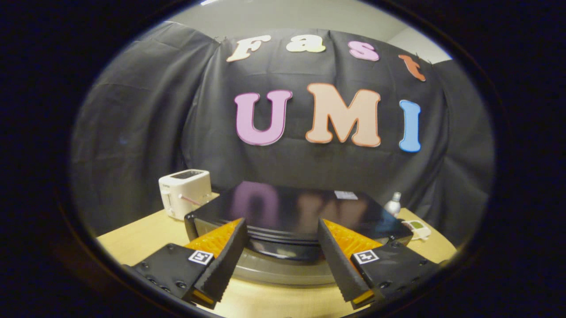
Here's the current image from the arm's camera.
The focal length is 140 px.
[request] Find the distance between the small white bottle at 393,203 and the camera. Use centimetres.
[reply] The small white bottle at 393,203 sits about 35.4 centimetres away.
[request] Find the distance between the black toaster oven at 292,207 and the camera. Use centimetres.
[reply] The black toaster oven at 292,207 sits about 22.9 centimetres away.
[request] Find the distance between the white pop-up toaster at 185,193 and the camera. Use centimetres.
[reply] The white pop-up toaster at 185,193 sits about 37.3 centimetres away.
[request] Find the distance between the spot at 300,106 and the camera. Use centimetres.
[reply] The spot at 300,106 sits about 59.4 centimetres away.
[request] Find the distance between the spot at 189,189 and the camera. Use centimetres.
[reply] The spot at 189,189 sits about 39.4 centimetres away.
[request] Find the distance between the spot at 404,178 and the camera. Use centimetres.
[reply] The spot at 404,178 sits about 57.0 centimetres away.
